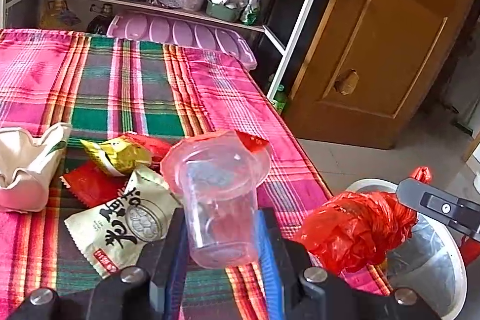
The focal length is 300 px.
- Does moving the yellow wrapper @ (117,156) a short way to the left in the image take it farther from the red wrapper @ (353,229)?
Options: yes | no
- yes
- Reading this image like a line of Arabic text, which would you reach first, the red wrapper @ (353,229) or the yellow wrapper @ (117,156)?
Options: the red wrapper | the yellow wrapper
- the red wrapper
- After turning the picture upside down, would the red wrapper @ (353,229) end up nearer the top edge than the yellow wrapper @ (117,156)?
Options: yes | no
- yes
